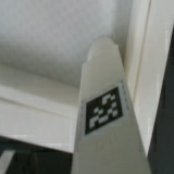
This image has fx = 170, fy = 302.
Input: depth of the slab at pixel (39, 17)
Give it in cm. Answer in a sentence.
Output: The slab at pixel (39, 17) appears at a camera distance of 16.2 cm.
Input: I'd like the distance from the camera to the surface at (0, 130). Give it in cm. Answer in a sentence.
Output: Looking through the camera, the surface at (0, 130) is about 16.0 cm away.
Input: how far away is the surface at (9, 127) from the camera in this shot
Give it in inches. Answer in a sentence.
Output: The distance from the camera to the surface at (9, 127) is 6.3 in.
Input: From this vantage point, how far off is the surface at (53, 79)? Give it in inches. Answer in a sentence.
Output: Measured from the camera, the surface at (53, 79) is 6.9 in away.
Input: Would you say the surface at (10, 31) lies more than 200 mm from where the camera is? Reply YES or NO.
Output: NO
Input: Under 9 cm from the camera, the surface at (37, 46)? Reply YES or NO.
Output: NO
